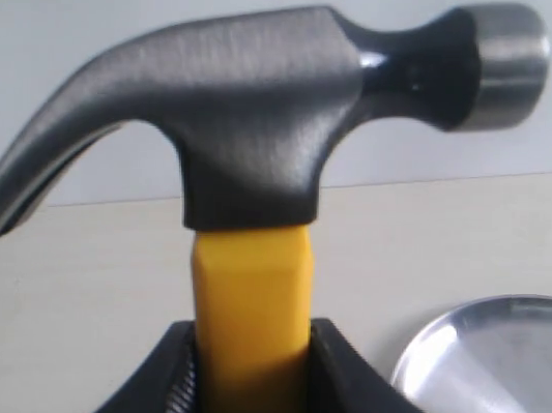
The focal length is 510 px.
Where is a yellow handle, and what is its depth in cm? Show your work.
Location: (252, 274)
Opposite edges: (199, 359), (304, 359)
Size in the image = 304 - 199 = 105 px
Physical size ≈ 2.0 cm
Distance from the camera = focal length * physical size / size in the image = 510 * 2.0 / 105 = 9.7 cm
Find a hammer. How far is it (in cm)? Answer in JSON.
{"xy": [254, 95], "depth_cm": 8.3}
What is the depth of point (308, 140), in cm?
8.6
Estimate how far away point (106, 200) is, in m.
0.614
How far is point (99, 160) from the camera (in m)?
0.570
